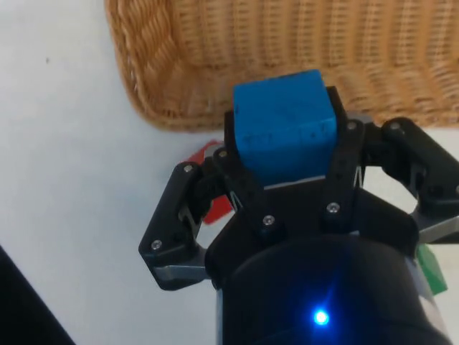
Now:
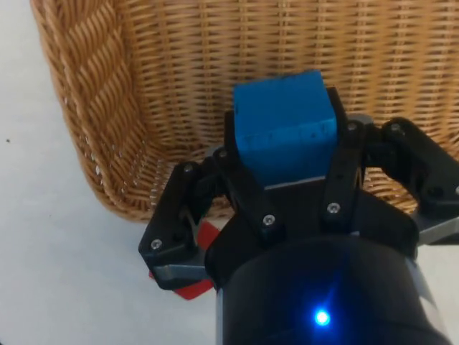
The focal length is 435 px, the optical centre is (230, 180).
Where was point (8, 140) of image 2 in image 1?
[47, 60]
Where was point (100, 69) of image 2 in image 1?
out of view
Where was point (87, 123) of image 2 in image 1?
[127, 23]
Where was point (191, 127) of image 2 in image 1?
[218, 46]
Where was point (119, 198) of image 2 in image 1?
[151, 105]
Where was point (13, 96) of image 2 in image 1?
[55, 14]
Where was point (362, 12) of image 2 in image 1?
out of view
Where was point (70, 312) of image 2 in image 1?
[94, 245]
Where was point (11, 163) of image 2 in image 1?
[49, 84]
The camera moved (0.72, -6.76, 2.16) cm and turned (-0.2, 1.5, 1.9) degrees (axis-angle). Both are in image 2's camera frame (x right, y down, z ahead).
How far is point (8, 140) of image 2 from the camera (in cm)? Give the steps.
In image 1: (47, 60)
Lens distortion: small
Corrected for the turn = (47, 60) rotated by (0.2, -1.5, -1.9) degrees = (29, 63)
Parallax in y = 63 - 140 = -77 px
Pixels from centre = 63 - 180 = -117 px
Depth = (focal length · move down - pixels from centre · move ahead) / parallax = (435 · (-6.76) - (-117) · 2.16) / (-77) = (-2940.6 - (-252.72)) / (-77) = -2687.88 / (-77) = 34.9 cm
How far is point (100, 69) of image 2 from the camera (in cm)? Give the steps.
In image 1: out of view, so can't triangulate
Depth ≈ 26.8 cm
